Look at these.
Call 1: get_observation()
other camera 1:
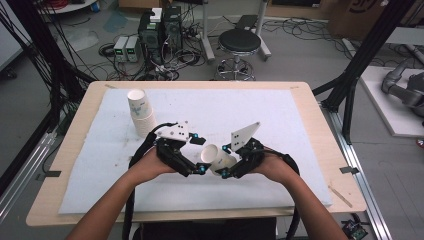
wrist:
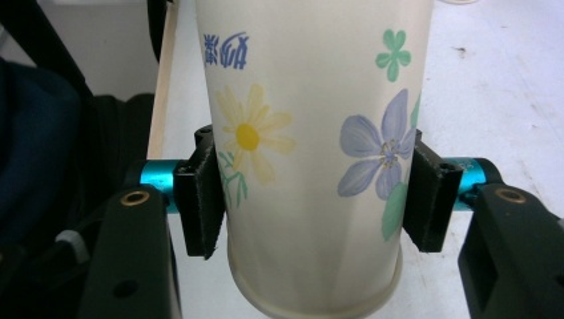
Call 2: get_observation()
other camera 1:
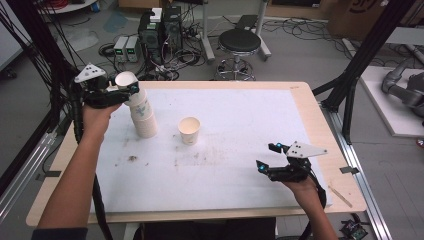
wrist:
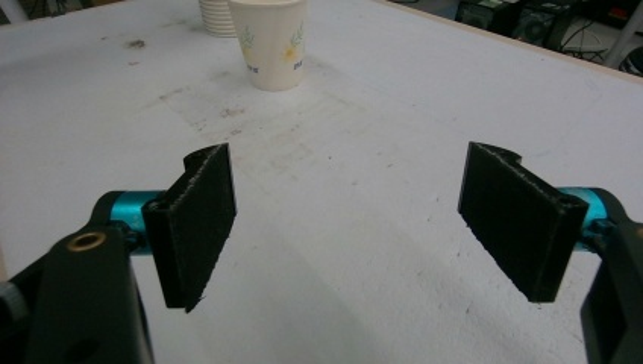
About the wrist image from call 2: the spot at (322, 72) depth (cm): 34.4
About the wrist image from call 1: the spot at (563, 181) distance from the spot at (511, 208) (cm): 20.4
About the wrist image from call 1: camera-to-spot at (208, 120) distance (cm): 22.4
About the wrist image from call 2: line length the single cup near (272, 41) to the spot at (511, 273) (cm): 25.9
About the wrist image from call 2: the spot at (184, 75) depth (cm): 34.1
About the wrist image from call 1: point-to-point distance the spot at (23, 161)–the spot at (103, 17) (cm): 125.4
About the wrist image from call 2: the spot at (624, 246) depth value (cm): 6.6
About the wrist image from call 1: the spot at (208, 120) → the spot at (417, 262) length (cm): 17.5
